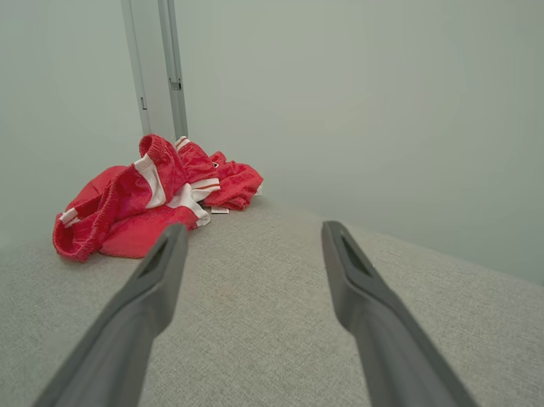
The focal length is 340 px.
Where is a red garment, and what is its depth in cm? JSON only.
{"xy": [143, 195], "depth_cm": 40.2}
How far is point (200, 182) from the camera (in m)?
0.488
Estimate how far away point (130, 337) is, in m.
0.070
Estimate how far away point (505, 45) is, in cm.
49.1
